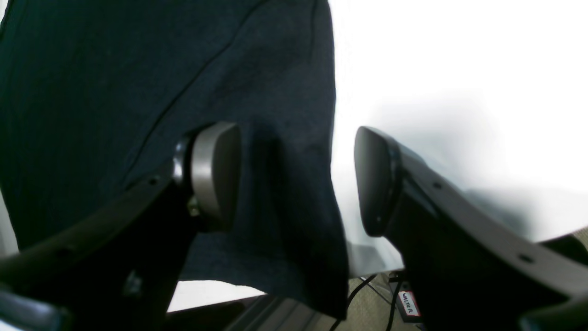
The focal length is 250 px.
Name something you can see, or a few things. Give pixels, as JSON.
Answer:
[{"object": "sleeve cloth", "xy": [138, 69]}]

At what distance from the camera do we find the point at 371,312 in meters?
0.904
